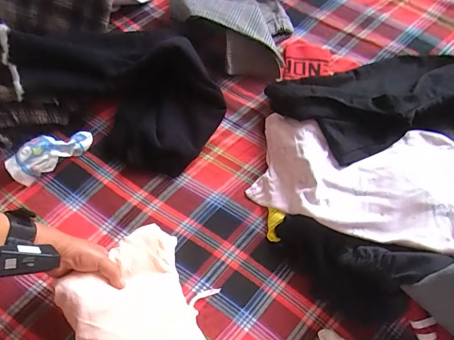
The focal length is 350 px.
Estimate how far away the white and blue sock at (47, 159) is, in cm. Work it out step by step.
Endpoints: (12, 178), (89, 132)
Real size: about 15.7 cm
Size in pixels = sqrt((89 - 12)^2 + (178 - 132)^2) = 90 px
Distance from the camera = focal length * real size / size in pixels = 350 * 15.7 / 90 = 61.1 cm
